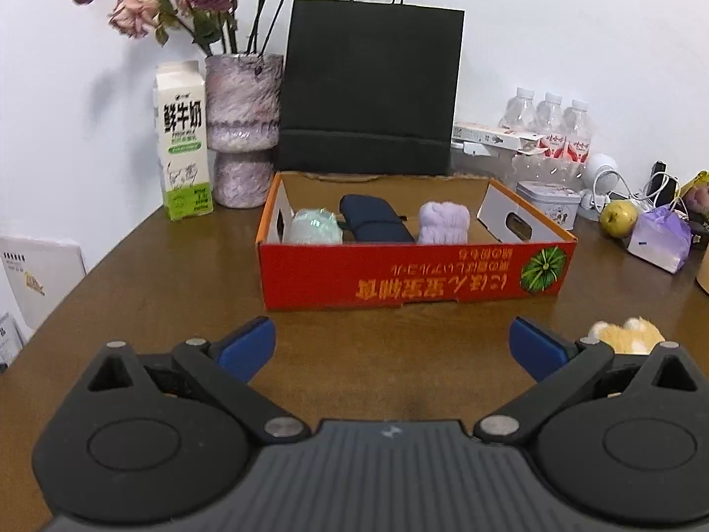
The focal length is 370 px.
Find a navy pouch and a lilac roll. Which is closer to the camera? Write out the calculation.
Navy pouch: at (375, 218), depth ~ 42.6 cm
Lilac roll: at (443, 223), depth ~ 38.5 cm
Comparison: 38.5 < 42.6
Closer: lilac roll
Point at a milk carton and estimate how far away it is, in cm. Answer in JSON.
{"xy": [183, 141], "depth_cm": 45.7}
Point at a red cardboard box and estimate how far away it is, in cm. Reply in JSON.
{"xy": [414, 277], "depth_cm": 34.0}
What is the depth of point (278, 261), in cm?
30.4
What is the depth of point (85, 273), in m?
0.680
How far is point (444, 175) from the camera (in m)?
0.557
